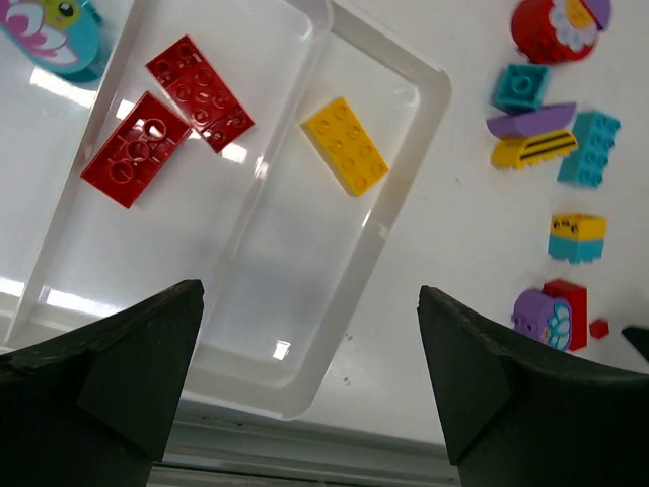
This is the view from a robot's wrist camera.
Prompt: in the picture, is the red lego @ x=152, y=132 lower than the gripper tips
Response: no

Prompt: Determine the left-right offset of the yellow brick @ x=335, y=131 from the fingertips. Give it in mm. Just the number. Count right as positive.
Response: 12

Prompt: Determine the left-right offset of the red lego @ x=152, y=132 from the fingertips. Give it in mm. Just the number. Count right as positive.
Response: -98

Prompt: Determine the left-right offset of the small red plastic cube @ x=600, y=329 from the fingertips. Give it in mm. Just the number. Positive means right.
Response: 302

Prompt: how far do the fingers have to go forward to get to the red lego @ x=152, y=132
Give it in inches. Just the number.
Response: 4.7

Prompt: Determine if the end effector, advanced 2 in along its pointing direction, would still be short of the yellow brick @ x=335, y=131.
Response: yes

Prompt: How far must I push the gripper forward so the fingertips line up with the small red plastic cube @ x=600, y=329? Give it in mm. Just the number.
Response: 121

